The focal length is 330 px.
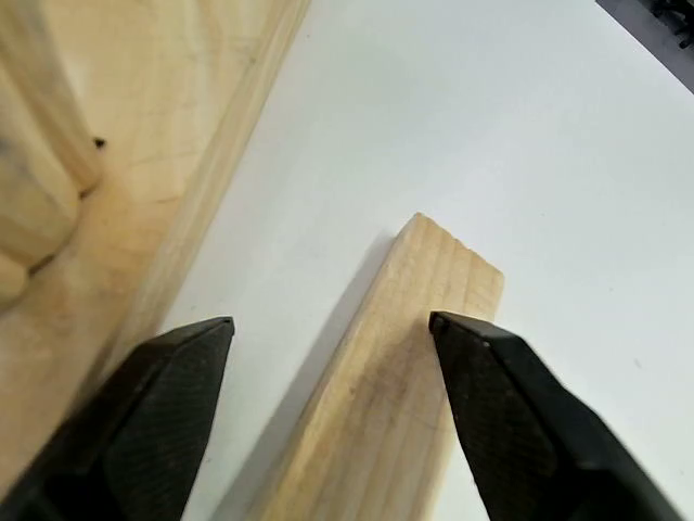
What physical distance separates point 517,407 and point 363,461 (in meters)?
0.046

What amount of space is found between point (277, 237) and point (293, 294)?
0.069ft

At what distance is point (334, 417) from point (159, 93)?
11.8 cm

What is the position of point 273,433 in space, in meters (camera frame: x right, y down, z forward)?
(-0.020, 0.043, 0.097)

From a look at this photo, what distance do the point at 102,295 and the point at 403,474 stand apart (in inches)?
3.70

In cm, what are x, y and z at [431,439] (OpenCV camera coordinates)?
(2.6, 4.4, 9.5)

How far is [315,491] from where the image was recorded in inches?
3.27

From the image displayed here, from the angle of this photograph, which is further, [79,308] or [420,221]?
[420,221]

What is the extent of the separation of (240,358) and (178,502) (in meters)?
0.040

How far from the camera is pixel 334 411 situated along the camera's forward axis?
90mm

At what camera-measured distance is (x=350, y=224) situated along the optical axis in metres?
0.124

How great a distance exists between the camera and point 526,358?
67mm

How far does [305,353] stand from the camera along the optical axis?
4.20 inches

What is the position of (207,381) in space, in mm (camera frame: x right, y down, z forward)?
(-33, 23, 80)

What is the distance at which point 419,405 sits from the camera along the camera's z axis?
97 millimetres

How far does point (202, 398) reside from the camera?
7.9cm

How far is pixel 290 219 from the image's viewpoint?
0.387 ft

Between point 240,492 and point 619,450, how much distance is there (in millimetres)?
87

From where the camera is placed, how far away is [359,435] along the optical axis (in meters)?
0.090
